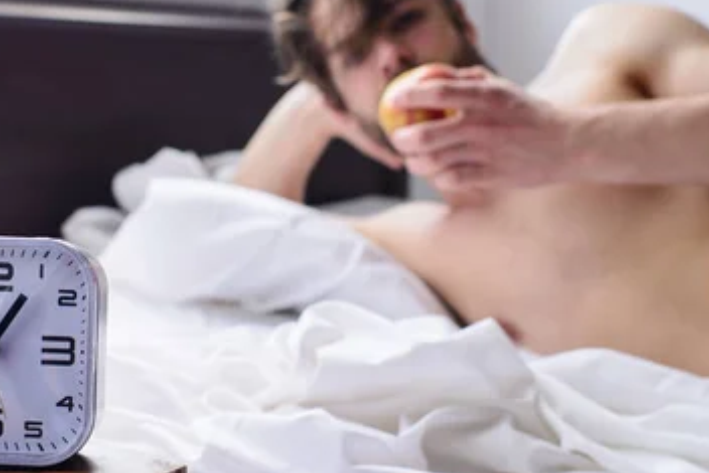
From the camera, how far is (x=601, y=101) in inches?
49.9

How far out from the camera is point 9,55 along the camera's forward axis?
59.0 inches

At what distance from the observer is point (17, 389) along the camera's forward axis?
550mm

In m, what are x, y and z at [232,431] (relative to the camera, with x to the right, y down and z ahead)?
(-0.08, 0.13, 0.79)

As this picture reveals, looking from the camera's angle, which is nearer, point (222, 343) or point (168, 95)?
point (222, 343)

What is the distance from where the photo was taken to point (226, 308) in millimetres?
1320

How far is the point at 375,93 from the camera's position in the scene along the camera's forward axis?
4.64ft

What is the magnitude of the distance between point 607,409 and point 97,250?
0.77 meters

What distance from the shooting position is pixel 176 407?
35.5 inches

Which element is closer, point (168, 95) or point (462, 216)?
point (462, 216)

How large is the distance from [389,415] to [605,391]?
197 mm

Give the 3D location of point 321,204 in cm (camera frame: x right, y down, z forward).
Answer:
(-6, -6, 199)

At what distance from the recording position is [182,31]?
1.73 metres

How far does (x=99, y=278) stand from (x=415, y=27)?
36.9 inches

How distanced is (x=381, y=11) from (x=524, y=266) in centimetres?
40

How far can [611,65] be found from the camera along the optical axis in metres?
1.33

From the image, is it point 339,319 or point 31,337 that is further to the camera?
point 339,319

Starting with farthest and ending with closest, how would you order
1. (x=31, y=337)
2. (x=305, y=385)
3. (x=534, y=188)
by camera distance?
(x=534, y=188), (x=305, y=385), (x=31, y=337)

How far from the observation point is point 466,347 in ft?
2.77

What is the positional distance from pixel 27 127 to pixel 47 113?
1.5 inches

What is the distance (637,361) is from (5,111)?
0.92m

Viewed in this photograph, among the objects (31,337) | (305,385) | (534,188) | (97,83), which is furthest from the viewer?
(97,83)

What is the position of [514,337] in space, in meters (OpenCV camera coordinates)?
(0.17, 0.11, 1.23)
